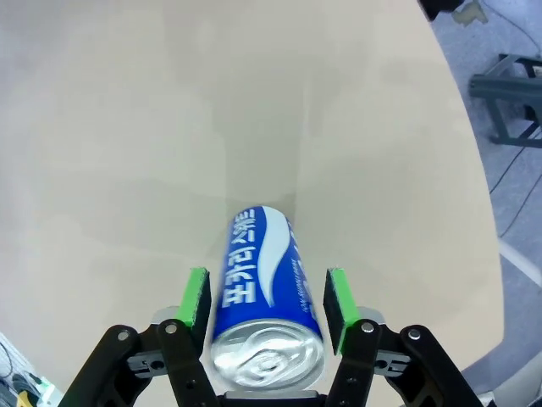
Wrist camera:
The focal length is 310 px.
How far into the scene is the blue can at (x=263, y=288), counting from the camera (inches)?
Answer: 5.1
I need to know: is the spot at (x=415, y=22) over 4 in from the camera? Reply YES or NO.
Answer: YES.
camera to the desk at (x=128, y=126) distance pls
I need it in inches.
Answer: 8.0
How far is the spot at (x=410, y=136) from where the picture was taken (inches)?
Answer: 8.5
How far is the blue can at (x=263, y=288) located from the desk at (x=128, y=126) (inches)?
Answer: 6.3
Measured from the camera, is the spot at (x=474, y=318) farther than the spot at (x=243, y=197)? Reply YES or NO.
Answer: YES.
What distance separates the spot at (x=88, y=220) from the camera (inches)?
Answer: 9.0
